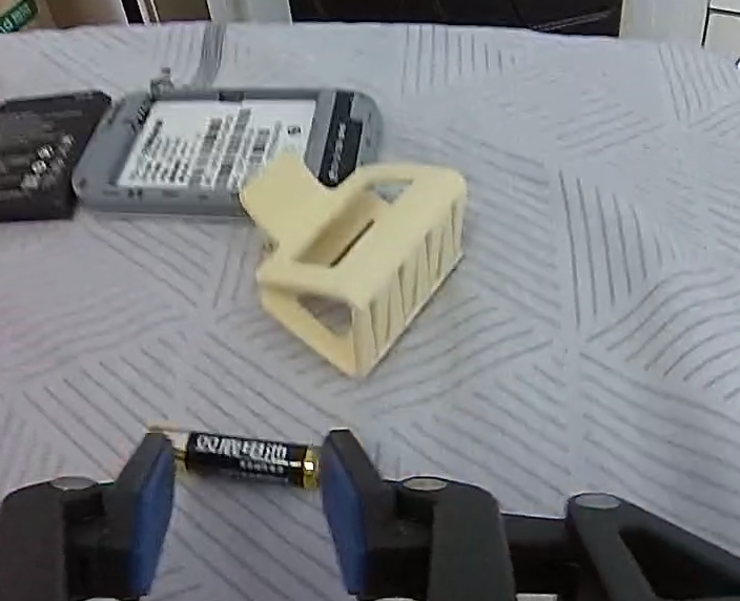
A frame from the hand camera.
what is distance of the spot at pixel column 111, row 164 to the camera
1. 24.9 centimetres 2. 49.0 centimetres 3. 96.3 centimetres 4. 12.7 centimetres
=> 1
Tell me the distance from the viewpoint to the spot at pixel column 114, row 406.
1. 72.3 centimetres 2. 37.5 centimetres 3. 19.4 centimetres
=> 3
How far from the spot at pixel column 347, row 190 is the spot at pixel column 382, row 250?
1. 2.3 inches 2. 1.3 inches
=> 2
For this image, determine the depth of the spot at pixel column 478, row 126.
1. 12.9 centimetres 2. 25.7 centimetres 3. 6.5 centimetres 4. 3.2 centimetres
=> 2
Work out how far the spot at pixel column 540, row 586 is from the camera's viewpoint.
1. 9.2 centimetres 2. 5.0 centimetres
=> 1
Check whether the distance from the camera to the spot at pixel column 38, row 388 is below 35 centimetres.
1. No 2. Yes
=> 2
